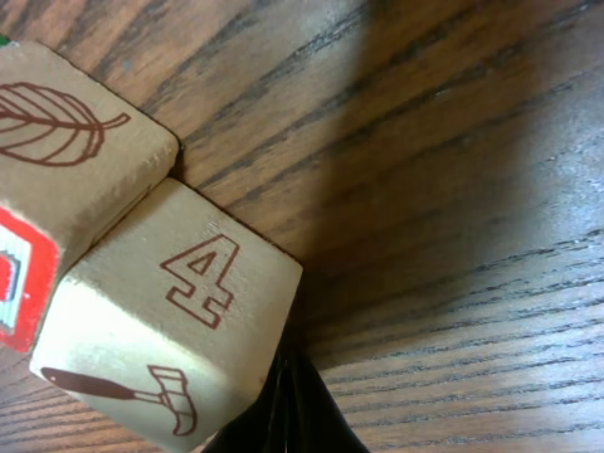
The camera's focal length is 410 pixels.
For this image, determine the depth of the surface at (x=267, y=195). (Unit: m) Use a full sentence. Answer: The camera is separated from the surface at (x=267, y=195) by 0.073m.
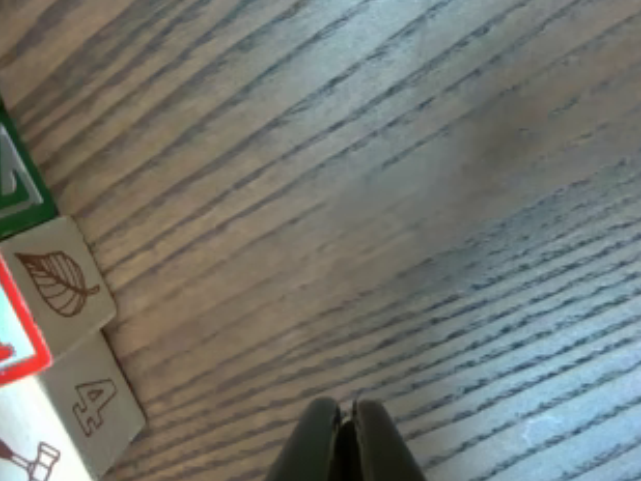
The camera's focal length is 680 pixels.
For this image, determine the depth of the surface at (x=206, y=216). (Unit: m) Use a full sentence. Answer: The camera is separated from the surface at (x=206, y=216) by 0.171m.
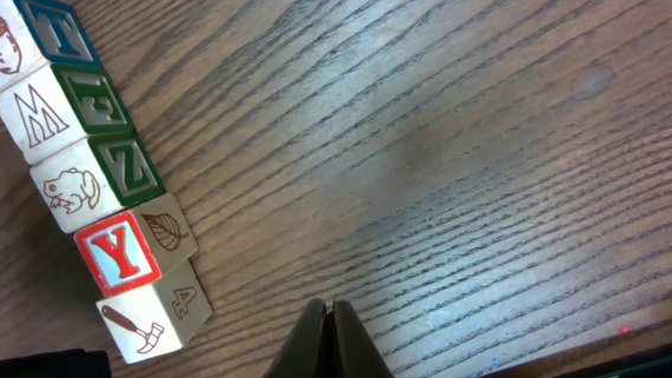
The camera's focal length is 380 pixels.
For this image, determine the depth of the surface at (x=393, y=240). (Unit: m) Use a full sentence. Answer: The camera is separated from the surface at (x=393, y=240) by 0.164m.
